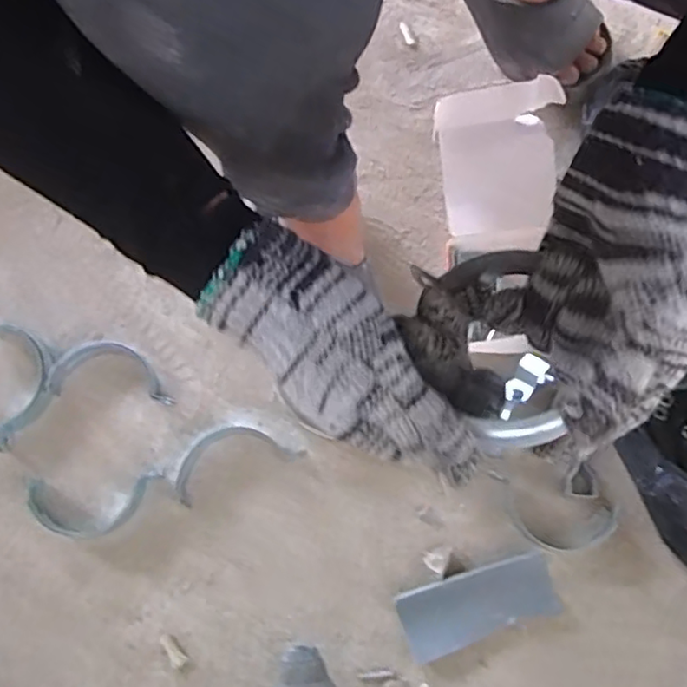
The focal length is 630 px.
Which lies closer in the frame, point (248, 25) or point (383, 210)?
point (248, 25)

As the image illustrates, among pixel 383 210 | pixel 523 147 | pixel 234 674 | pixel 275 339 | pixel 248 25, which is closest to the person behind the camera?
pixel 248 25

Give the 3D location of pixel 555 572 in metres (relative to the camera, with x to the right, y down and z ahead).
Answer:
(0.179, 0.194, 0.532)

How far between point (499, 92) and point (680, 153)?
35.7 centimetres

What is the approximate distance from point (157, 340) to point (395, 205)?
27.2cm

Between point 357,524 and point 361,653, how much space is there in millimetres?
103

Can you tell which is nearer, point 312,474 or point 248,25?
point 248,25

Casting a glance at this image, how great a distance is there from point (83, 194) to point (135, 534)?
358 mm

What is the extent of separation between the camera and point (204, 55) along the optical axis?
0.244 meters

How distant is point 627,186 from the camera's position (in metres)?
0.256

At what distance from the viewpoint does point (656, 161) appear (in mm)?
250

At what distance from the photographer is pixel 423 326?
0.303 metres

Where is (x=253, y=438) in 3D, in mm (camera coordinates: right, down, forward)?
(-82, 87, 577)

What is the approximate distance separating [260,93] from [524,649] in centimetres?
47.1

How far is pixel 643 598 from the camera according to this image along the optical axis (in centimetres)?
52.6

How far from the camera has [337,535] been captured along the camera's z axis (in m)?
0.549

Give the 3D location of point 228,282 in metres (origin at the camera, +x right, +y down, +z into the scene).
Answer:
(-0.050, -0.027, 0.276)

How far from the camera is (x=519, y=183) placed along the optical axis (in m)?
0.591

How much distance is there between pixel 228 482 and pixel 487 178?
0.369m

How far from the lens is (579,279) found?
28.6 centimetres

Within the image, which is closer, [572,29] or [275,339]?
[275,339]

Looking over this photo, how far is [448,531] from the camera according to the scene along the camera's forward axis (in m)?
0.546

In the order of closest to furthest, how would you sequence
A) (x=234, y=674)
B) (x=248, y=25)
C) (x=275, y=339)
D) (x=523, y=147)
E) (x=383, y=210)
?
(x=248, y=25)
(x=275, y=339)
(x=234, y=674)
(x=523, y=147)
(x=383, y=210)
